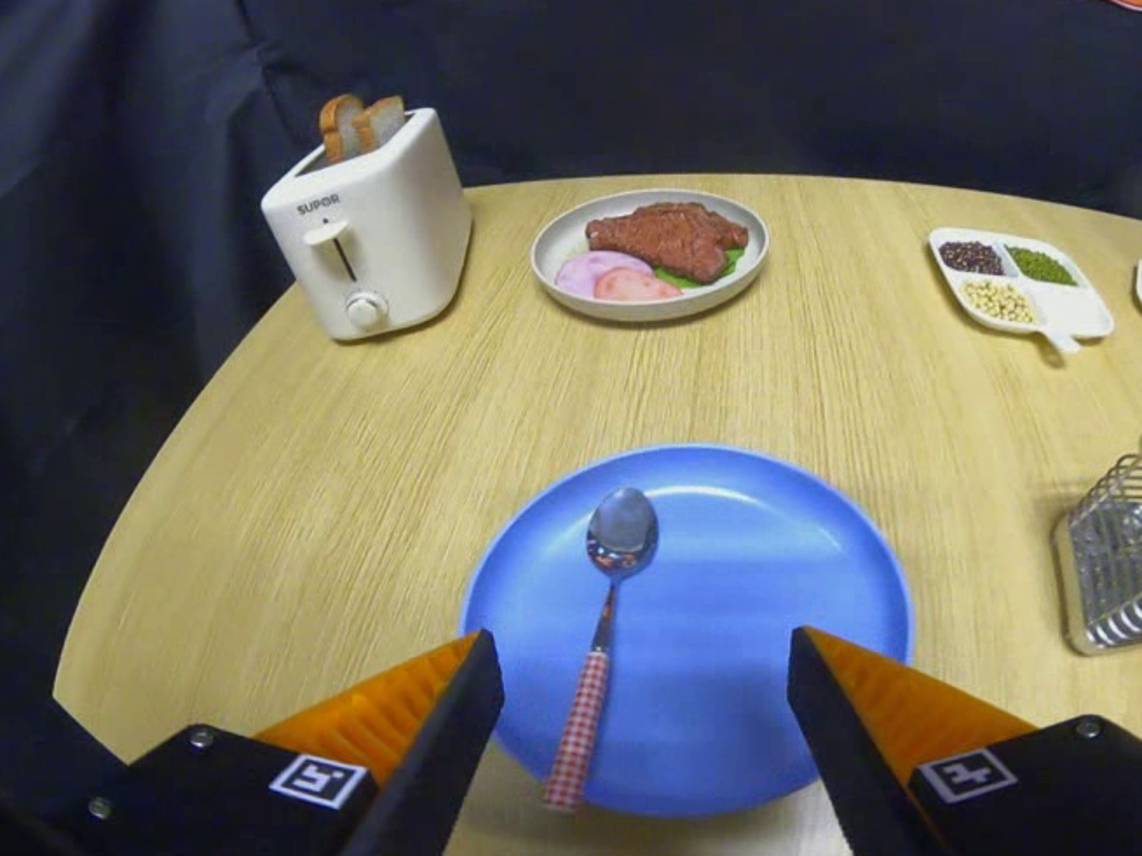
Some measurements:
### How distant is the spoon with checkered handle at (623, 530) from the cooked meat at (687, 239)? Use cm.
Approximately 29.3 centimeters.

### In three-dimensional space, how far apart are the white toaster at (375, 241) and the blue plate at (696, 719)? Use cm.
Approximately 40.2 centimeters.

